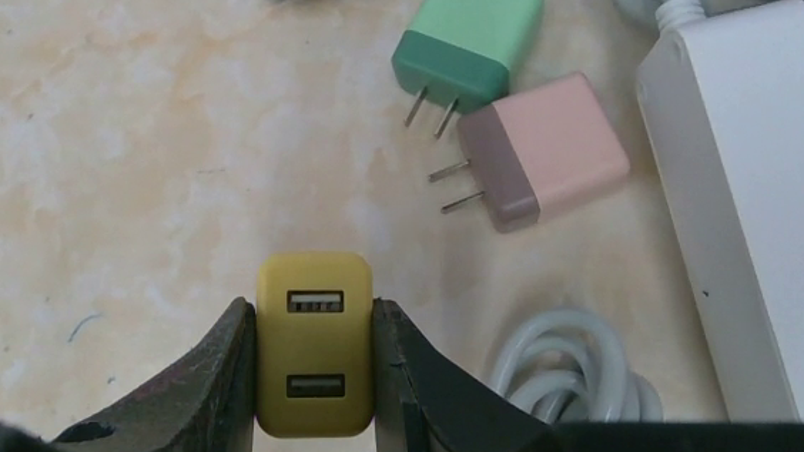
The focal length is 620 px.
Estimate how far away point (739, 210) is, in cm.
15.1
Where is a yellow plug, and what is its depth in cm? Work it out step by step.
Location: (315, 284)
Opposite edges: (313, 252), (315, 436)
Apparent size = √((315 - 313)² + (436 - 252)²) = 184 px
True size ≈ 3.9 cm
Depth = focal length × true size / apparent size = 620 × 3.9 / 184 = 13.1 cm
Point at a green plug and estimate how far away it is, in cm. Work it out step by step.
Location: (466, 37)
Opposite edges: (409, 27), (511, 76)
Apparent size = √((511 - 409)² + (76 - 27)²) = 113 px
True size ≈ 4.0 cm
Depth = focal length × true size / apparent size = 620 × 4.0 / 113 = 21.9 cm
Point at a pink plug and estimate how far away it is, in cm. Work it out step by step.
Location: (542, 151)
Opposite edges: (497, 100), (549, 216)
Apparent size = √((549 - 497)² + (216 - 100)²) = 127 px
True size ≈ 4.3 cm
Depth = focal length × true size / apparent size = 620 × 4.3 / 127 = 21.0 cm
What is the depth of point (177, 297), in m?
0.256
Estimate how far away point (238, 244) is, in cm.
25.3
